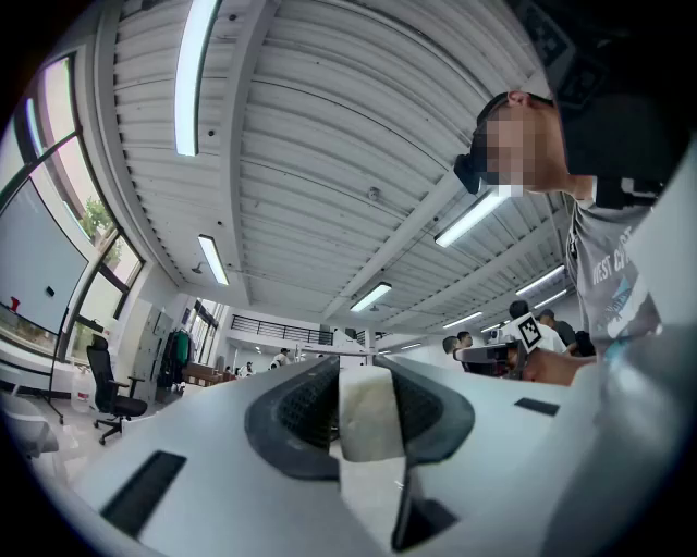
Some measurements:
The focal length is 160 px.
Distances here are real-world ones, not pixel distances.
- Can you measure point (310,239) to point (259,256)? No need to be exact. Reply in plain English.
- I'd say 97 cm.
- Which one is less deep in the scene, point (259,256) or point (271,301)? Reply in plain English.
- It looks like point (259,256) is nearer.
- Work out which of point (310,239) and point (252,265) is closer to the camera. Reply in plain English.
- Point (310,239).
